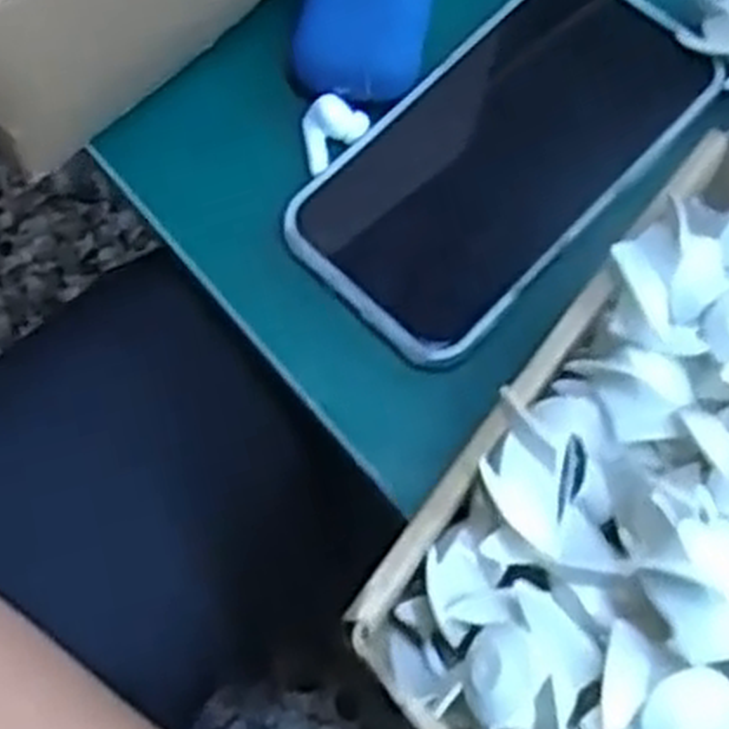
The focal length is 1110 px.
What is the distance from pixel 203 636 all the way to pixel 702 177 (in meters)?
0.294

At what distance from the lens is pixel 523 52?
416 mm

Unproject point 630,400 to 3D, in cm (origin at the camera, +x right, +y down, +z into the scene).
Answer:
(7.3, 0.8, 32.2)

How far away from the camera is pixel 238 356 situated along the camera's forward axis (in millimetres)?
452

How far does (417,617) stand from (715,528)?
9.0 cm

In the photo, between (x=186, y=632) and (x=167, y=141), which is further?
(x=186, y=632)

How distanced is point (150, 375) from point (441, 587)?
0.595ft

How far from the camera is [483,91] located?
1.369ft

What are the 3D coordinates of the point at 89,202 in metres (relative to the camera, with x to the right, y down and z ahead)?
(-0.273, -0.160, 1.070)

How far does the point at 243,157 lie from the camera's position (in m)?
0.418

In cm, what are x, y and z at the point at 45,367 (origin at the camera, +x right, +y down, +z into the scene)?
(-13.0, 0.1, 44.7)

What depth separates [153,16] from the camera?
0.364m

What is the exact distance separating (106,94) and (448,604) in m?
0.210

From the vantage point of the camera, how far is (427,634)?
341 millimetres

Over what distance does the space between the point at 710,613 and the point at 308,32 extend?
0.249 meters

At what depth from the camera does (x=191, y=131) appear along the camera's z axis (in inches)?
16.64

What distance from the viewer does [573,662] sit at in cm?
29.6

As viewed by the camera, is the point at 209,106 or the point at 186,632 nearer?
the point at 209,106

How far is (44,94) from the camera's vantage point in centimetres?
36.0

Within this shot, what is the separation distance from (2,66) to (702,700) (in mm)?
261
